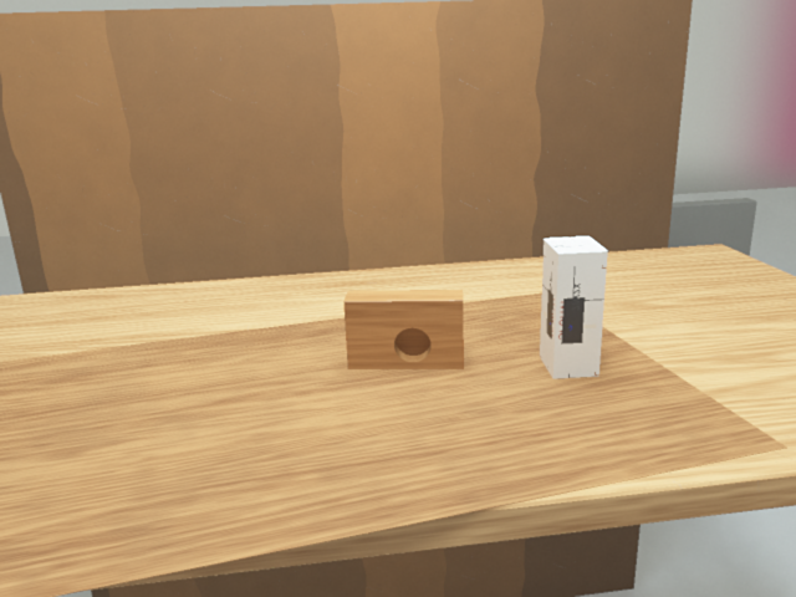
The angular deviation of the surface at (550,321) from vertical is 0°.
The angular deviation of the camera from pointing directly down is 71°.
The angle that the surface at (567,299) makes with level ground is 90°.
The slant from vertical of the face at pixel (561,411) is 90°.
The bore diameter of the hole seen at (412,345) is 3.6 cm.
